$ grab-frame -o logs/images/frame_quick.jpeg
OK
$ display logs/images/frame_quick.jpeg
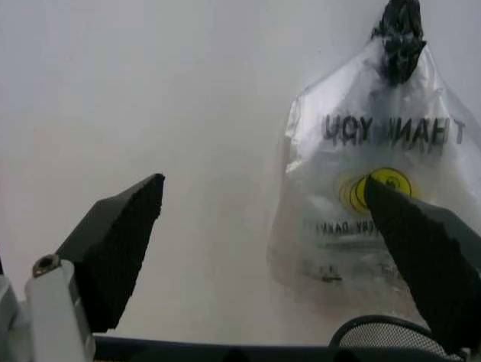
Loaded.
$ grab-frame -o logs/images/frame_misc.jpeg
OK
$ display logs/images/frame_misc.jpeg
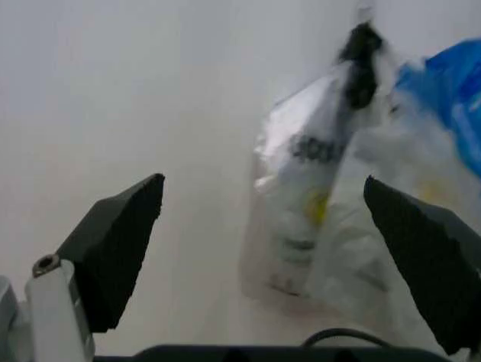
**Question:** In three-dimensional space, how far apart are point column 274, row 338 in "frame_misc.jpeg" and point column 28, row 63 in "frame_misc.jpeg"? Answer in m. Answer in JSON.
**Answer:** {"result_m": 0.622}

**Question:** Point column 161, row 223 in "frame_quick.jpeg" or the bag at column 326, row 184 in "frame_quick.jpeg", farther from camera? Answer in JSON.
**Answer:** {"result": "point column 161, row 223 in \"frame_quick.jpeg\""}

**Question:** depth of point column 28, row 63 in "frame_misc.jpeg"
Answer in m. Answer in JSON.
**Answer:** {"result_m": 0.431}

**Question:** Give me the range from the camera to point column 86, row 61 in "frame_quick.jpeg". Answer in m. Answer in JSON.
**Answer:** {"result_m": 0.457}

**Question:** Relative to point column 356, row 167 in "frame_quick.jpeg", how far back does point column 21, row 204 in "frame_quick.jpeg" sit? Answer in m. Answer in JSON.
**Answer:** {"result_m": 0.080}

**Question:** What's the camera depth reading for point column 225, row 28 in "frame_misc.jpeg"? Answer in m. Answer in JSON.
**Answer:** {"result_m": 0.439}

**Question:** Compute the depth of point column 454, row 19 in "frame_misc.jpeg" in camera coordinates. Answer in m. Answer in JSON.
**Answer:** {"result_m": 0.460}

